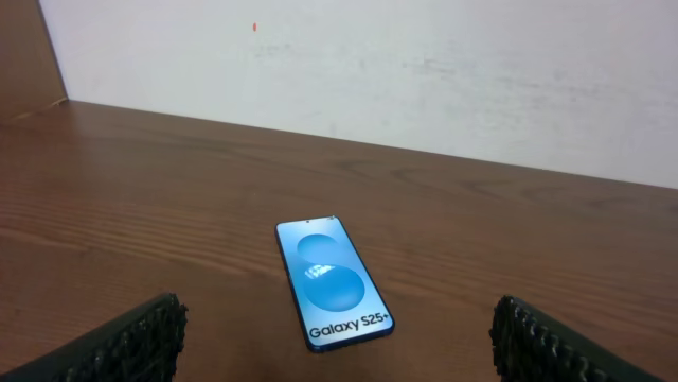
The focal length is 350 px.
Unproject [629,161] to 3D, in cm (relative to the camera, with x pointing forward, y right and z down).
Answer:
(59.6, 50.5, -5.2)

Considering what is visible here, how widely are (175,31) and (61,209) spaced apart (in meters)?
0.331

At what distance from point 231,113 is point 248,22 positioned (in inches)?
5.94

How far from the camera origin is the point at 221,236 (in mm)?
361

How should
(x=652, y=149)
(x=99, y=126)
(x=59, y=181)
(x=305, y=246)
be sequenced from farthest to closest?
(x=652, y=149), (x=99, y=126), (x=59, y=181), (x=305, y=246)

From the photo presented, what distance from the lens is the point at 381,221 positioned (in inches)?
16.52

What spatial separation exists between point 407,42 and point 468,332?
413mm

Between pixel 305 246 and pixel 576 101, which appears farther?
pixel 576 101

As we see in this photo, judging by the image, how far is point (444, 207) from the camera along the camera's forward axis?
463mm

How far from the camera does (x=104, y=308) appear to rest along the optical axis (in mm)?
273

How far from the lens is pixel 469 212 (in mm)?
458

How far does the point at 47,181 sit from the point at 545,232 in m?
0.615

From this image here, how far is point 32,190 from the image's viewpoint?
0.386 m

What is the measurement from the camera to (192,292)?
296 millimetres

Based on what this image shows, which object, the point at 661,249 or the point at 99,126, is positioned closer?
the point at 661,249

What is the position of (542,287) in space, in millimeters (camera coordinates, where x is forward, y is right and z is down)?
(353, 209, 99)

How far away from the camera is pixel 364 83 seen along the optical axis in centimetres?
55.5

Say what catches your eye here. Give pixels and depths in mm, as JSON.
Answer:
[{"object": "white wall", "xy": [424, 64], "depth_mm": 534}]
